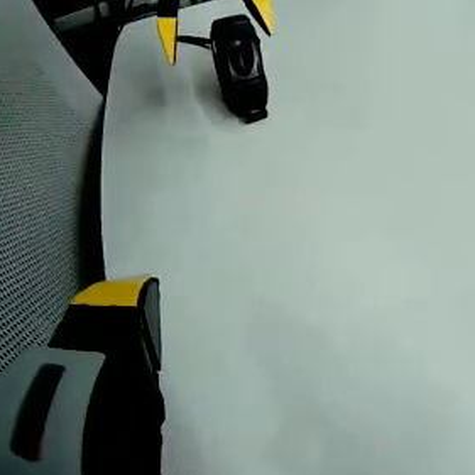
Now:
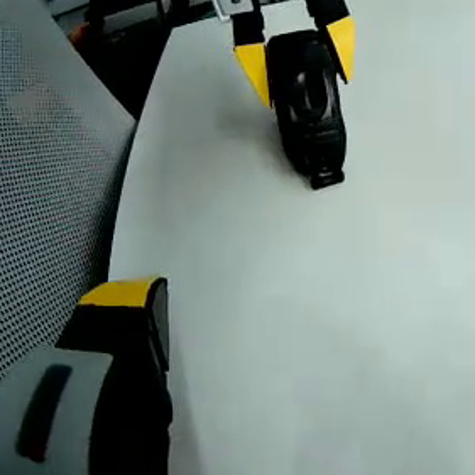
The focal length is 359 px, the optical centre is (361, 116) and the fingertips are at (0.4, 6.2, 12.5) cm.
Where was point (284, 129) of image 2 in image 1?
[223, 82]
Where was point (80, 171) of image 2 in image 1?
[61, 147]
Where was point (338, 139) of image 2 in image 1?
[262, 85]
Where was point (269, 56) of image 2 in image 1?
[212, 32]
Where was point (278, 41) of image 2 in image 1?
[217, 23]
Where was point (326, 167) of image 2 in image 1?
[255, 106]
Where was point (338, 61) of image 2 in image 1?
[263, 21]
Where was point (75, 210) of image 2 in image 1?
[56, 183]
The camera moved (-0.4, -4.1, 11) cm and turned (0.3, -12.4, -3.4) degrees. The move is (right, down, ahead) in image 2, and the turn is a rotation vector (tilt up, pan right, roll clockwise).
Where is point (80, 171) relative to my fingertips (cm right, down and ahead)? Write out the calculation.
In image 1: (61, 147)
Lens distortion: too large to triangulate
Estimated depth: about 23.1 cm
Right of the camera: about -23.6 cm
Down from the camera: about 4.7 cm
From the fingertips = (right, down, depth) - fingertips = (-23.6, 4.7, 23.1) - (0.4, 6.2, 12.5) = (-24.0, -1.5, 10.6) cm
Would the fingertips close on that exact spot? no
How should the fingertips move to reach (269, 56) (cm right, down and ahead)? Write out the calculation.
In image 1: (212, 32)
Lens distortion: too large to triangulate
Estimated depth: about 24.0 cm
Right of the camera: about -6.3 cm
Down from the camera: about -4.1 cm
From the fingertips = (right, down, depth) - fingertips = (-6.3, -4.1, 24.0) - (0.4, 6.2, 12.5) = (-6.7, -10.3, 11.5) cm
Would the fingertips close on that exact spot? no
